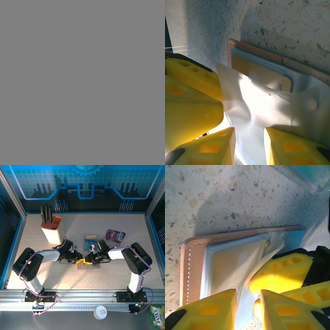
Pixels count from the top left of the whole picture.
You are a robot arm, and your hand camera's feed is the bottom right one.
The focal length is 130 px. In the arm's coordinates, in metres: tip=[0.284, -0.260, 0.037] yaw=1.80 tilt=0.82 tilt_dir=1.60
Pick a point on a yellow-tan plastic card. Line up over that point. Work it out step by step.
Yellow-tan plastic card: pixel (232, 268)
Spot straight below the gripper: (230, 281)
Error right in the picture ≈ 0.004 m
Error up in the picture ≈ 0.012 m
Picture right, in the arm's axes = (cos(yaw), sin(yaw)) = (cos(1.80), sin(1.80)) = (-0.227, 0.974)
Picture up, in the arm's axes = (-sin(yaw), cos(yaw)) = (-0.974, -0.227)
Move = error right × picture right + error up × picture up = 0.004 × (-0.227, 0.974) + 0.012 × (-0.974, -0.227) = (-0.013, 0.001) m
Goal = tip + move = (0.284, -0.260) + (-0.013, 0.001) = (0.271, -0.259) m
Length of the move = √((-0.013)² + 0.001²) = 0.013 m
Lined up before moving (within 0.02 m)? 0.013 < 0.02, so yes
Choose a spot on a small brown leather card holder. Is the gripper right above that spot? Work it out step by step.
Small brown leather card holder: pixel (192, 268)
Spot straight below the gripper: (230, 281)
Error right in the picture ≈ -0.022 m
Error up in the picture ≈ 0.028 m
Picture right, in the arm's axes = (cos(yaw), sin(yaw)) = (cos(1.80), sin(1.80)) = (-0.227, 0.974)
Picture up, in the arm's axes = (-sin(yaw), cos(yaw)) = (-0.974, -0.227)
Move = error right × picture right + error up × picture up = -0.022 × (-0.227, 0.974) + 0.028 × (-0.974, -0.227) = (-0.022, -0.028) m
Goal = tip + move = (0.284, -0.260) + (-0.022, -0.028) = (0.262, -0.288) m
Length of the move = √((-0.022)² + (-0.028)²) = 0.036 m
Lined up (within 0.02 m)? 0.036 ≥ 0.02, so no
